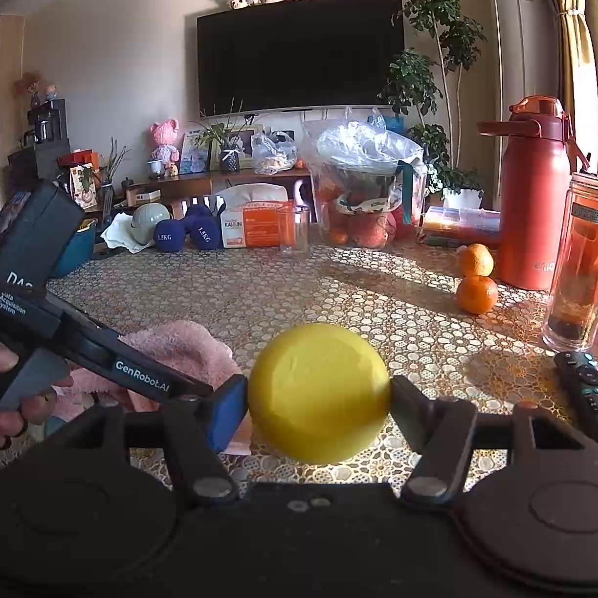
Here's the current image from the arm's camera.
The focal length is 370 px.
Input: Before I do anything, I need to know how wide the yellow lid at (319, 384) is.
(1) 90 mm (2) 51 mm
Output: (2)
